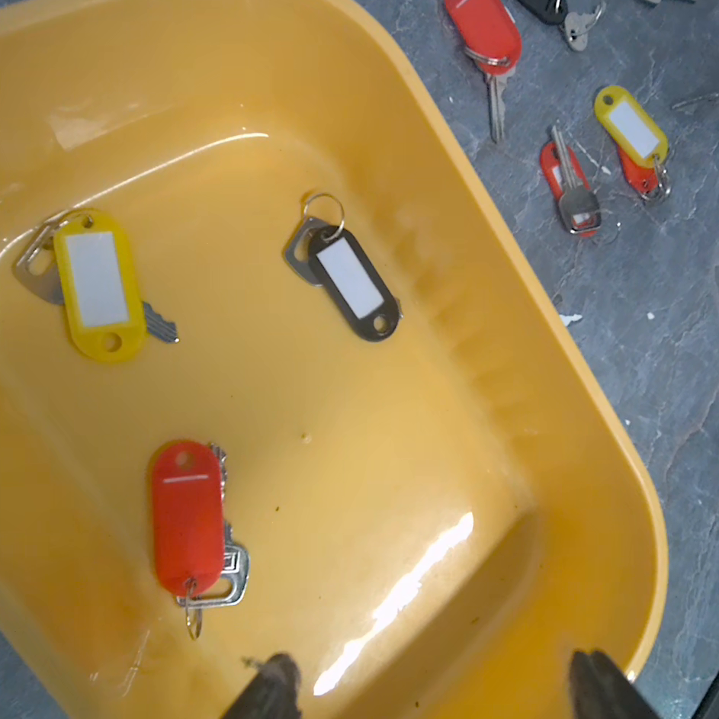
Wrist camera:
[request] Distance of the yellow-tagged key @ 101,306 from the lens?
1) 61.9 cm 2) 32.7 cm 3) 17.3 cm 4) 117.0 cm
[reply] 3
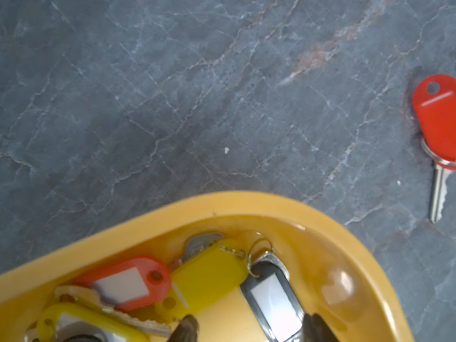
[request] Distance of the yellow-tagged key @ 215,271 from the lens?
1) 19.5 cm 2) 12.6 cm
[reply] 2
